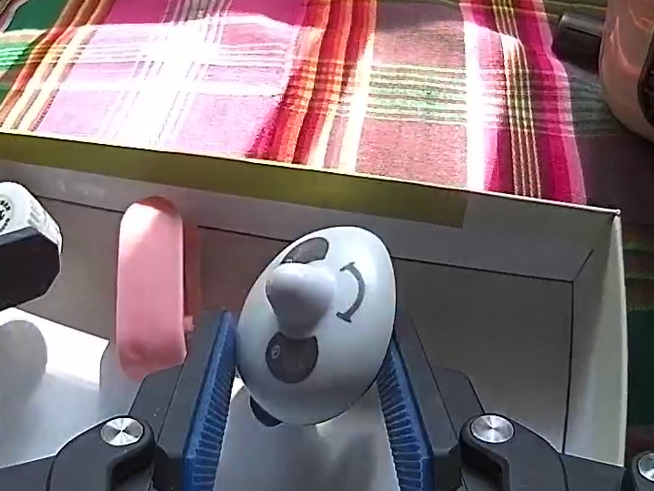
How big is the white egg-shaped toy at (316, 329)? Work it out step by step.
Real size ≈ 4.0 cm
Opposite edges: (316, 231), (316, 423)
Apparent size = 423 - 231 = 192 px
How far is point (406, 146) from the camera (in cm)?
18.3
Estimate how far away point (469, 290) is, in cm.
14.7
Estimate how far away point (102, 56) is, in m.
0.233
